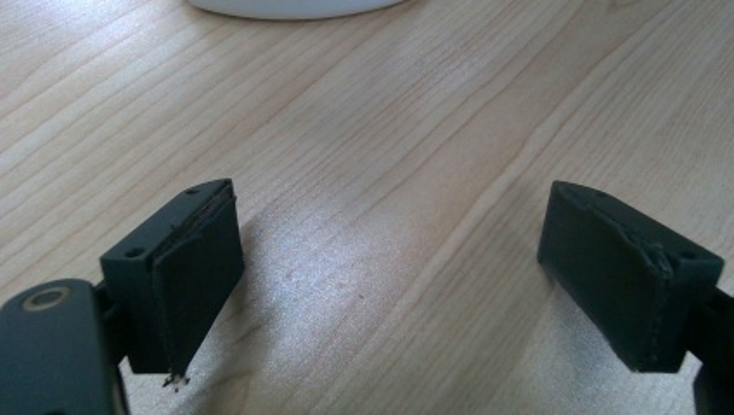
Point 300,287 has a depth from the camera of 98 mm.
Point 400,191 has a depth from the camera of 111 mm.
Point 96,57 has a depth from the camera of 130 mm.
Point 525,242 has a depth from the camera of 105 mm.
